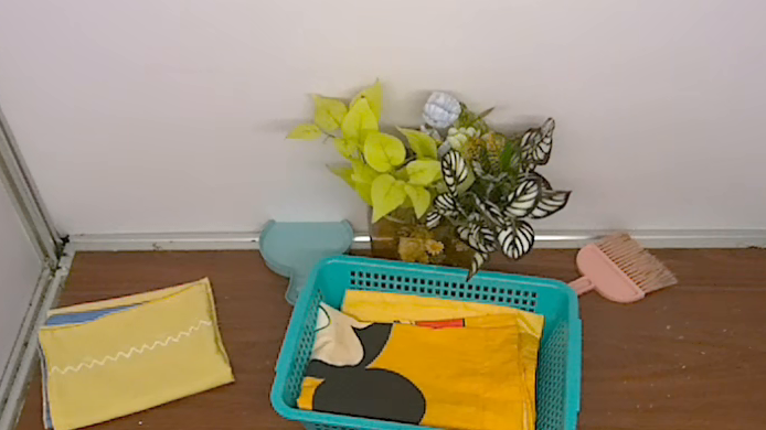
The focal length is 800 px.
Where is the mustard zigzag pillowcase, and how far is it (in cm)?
(160, 344), 110.0 cm
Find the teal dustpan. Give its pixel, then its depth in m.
(293, 248), 1.222 m
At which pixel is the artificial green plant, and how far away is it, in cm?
(456, 187), 94.3 cm
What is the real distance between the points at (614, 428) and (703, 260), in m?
0.344
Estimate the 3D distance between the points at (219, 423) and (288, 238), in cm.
33.9
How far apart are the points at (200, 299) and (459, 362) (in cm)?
38.9
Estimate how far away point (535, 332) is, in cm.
106.5
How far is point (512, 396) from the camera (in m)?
0.985
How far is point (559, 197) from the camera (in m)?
0.981
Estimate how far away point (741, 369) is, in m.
1.098
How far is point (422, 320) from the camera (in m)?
1.083
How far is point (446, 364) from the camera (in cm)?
102.9
